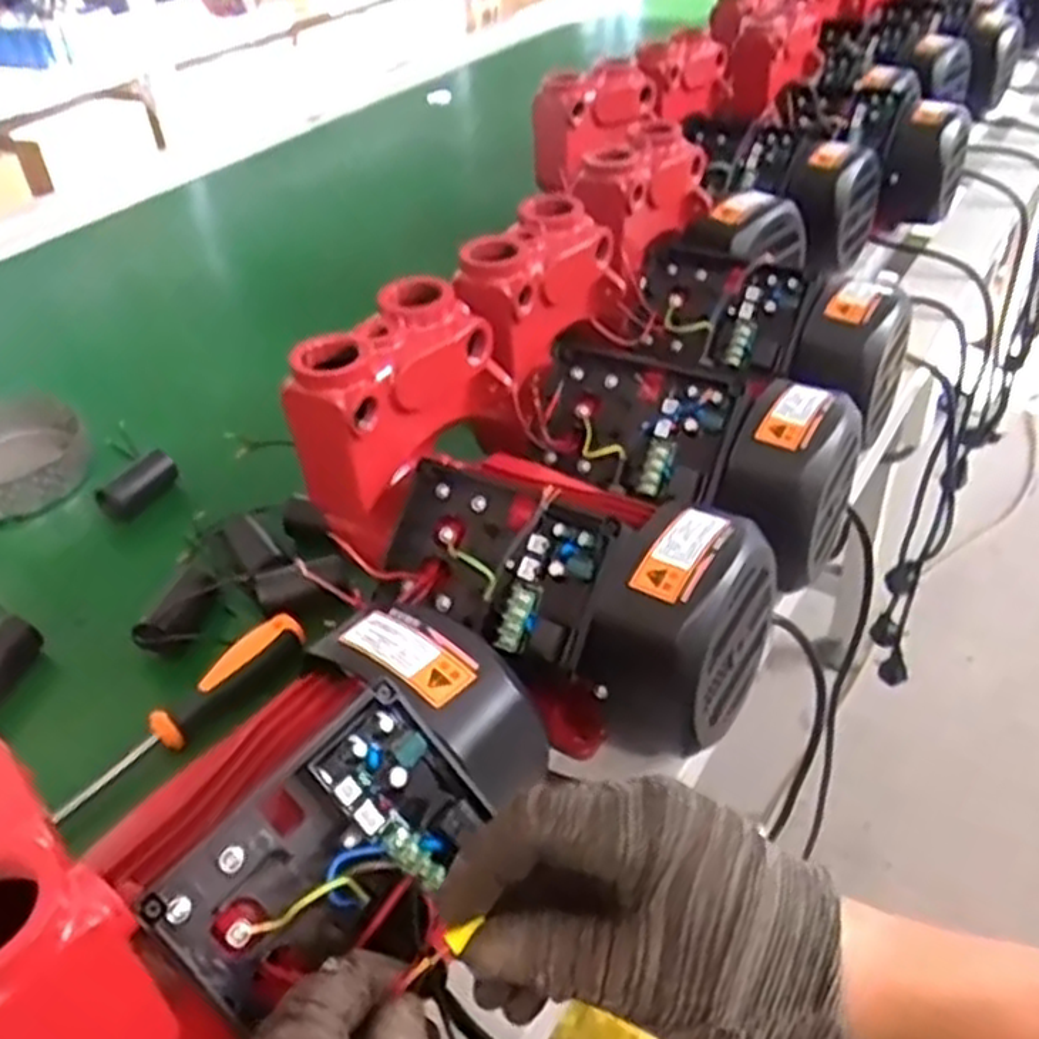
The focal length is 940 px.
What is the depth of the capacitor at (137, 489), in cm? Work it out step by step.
Endpoints: (104, 512), (173, 461)
True size ≈ 6.6 cm
Size in the image = √((173 - 104)² + (512 - 461)²) = 86 px
Distance = focal length × true size / size in the image = 940 × 6.6 / 86 = 72.1 cm
